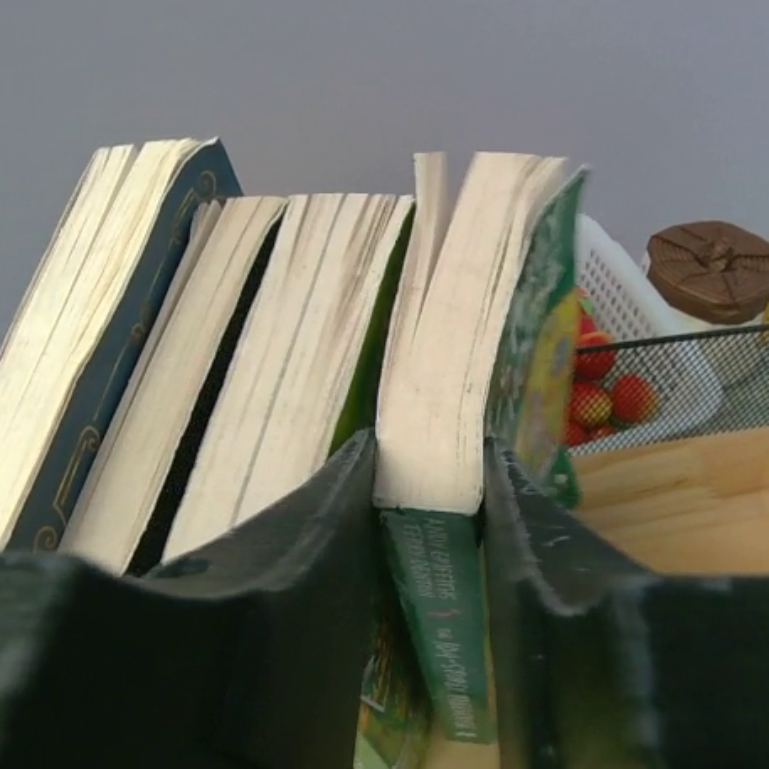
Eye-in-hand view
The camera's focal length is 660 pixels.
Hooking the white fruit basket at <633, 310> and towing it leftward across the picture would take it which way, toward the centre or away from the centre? toward the centre
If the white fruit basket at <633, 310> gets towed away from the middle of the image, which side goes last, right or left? left
